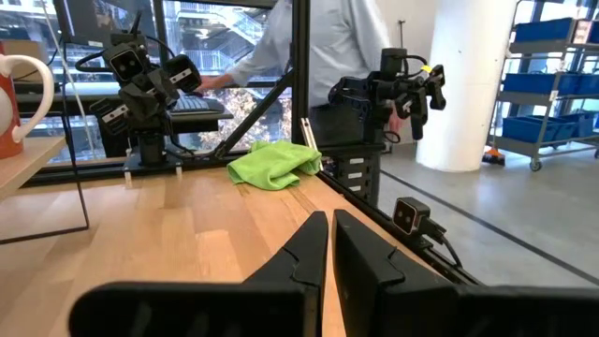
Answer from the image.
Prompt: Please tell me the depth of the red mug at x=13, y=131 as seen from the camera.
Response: about 12.9 inches

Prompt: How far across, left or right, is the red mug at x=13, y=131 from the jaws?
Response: left 12.9 inches

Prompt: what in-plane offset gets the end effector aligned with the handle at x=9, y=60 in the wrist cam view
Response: left 12.3 inches, up 2.3 inches

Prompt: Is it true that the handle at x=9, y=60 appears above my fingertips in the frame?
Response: yes

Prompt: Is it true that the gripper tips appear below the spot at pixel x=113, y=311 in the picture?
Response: no

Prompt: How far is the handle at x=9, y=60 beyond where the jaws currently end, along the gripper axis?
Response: about 9.1 inches

